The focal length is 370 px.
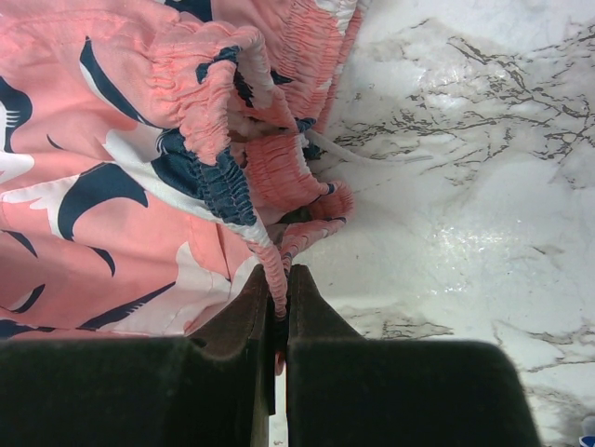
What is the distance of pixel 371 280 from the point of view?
213 mm

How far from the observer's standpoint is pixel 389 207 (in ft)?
0.65

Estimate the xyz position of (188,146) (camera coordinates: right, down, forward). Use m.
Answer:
(-0.033, -0.023, 0.107)

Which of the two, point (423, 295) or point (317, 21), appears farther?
point (423, 295)

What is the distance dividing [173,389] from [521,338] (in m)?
0.22

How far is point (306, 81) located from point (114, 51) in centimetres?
9.0

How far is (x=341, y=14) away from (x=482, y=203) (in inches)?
4.53

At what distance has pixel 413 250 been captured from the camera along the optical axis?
0.663 ft

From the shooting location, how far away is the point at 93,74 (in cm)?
11.5

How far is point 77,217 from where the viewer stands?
0.607 feet

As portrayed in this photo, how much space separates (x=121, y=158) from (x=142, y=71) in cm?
3.0

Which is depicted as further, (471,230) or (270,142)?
(471,230)

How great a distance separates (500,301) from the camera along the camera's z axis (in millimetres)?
199

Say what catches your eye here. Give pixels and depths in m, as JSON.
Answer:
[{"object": "gathered elastic waistband", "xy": [279, 265], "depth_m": 0.112}]

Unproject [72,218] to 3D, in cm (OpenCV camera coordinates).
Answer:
(-11.7, -0.4, 18.6)

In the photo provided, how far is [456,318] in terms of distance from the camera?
0.680ft

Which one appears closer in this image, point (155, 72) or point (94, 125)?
point (155, 72)

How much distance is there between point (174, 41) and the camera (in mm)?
112
